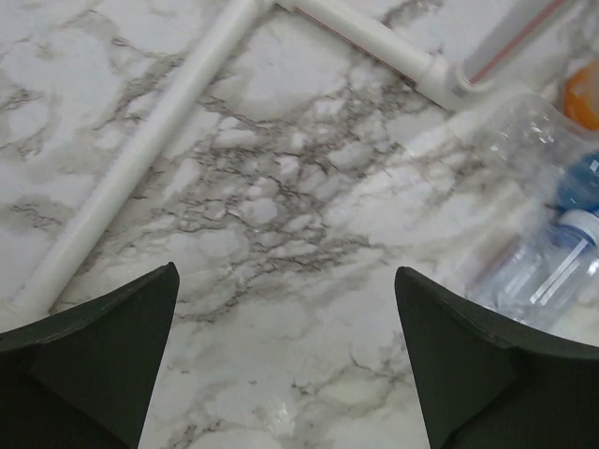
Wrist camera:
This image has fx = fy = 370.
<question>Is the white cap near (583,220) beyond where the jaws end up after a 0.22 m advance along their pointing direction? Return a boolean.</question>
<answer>False</answer>
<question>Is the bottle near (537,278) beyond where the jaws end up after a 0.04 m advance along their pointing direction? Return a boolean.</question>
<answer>True</answer>
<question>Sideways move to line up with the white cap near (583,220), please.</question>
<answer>24.0 cm to the right.</answer>
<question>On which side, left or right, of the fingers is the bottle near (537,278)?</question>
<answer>Right.</answer>
